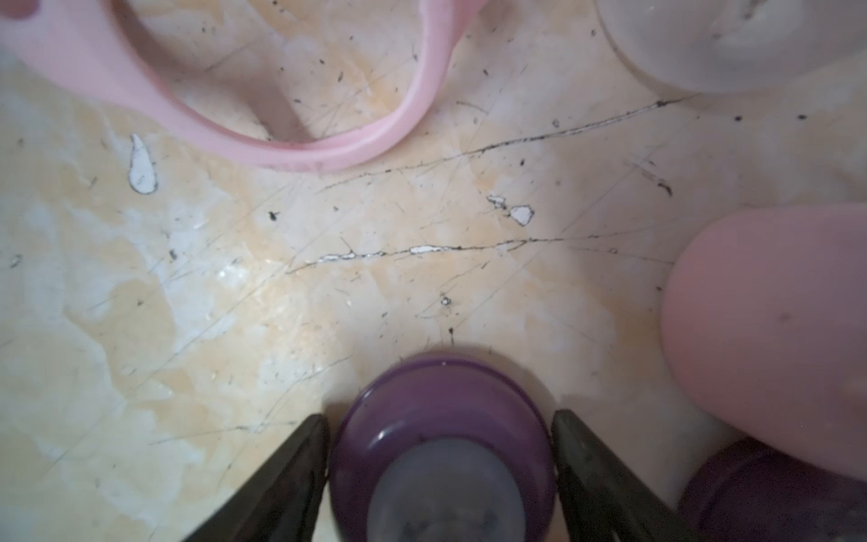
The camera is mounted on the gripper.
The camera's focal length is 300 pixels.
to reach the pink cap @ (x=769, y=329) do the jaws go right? Yes.
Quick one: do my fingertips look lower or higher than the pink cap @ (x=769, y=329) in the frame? Lower.
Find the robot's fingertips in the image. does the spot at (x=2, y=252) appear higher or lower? Higher.
